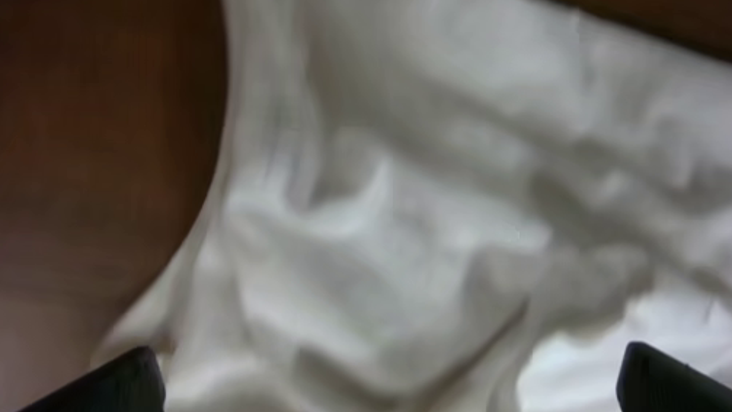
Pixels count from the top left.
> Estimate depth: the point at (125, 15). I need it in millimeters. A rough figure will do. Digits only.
150
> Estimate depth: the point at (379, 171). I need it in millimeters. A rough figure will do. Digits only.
171
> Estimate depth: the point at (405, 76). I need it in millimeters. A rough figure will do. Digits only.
165
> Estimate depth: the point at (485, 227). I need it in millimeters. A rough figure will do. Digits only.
181
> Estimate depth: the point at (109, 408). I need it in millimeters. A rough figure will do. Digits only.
81
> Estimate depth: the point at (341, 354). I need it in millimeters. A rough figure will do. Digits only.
186
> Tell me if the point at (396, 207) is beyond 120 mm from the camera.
yes
